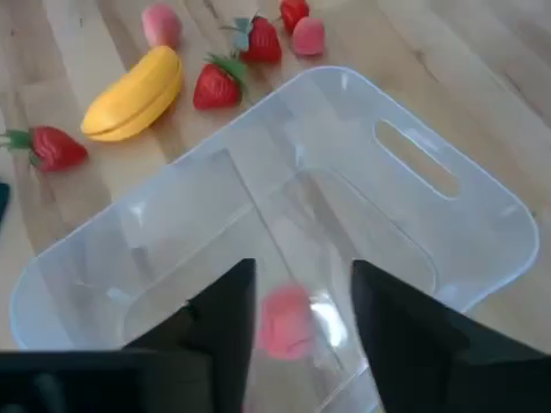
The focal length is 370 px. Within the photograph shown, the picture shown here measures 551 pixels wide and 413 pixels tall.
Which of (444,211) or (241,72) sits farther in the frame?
(241,72)

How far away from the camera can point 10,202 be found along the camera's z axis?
0.840 feet

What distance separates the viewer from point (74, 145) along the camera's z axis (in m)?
0.260

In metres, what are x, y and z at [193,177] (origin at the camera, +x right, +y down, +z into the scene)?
(-0.058, -0.021, 0.264)

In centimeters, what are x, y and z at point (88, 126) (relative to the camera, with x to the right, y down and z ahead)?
(-13.2, -5.6, 26.0)

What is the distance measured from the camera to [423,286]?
0.229 metres

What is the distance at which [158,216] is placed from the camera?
0.822 ft

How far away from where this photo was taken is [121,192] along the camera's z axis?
259mm

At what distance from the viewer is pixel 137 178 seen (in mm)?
264

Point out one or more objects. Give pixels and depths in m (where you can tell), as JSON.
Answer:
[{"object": "clear tub", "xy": [290, 218]}, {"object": "pink berry", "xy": [285, 321], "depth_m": 0.220}]

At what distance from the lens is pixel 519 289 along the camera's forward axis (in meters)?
0.228

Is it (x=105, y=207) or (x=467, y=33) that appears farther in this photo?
(x=467, y=33)

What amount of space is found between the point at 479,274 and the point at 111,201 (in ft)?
0.810

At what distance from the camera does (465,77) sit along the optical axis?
0.979ft

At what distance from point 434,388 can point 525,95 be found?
1.004 ft

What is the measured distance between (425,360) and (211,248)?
0.188 metres

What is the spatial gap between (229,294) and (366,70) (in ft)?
0.889

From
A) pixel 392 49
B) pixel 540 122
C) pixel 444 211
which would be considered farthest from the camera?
pixel 392 49
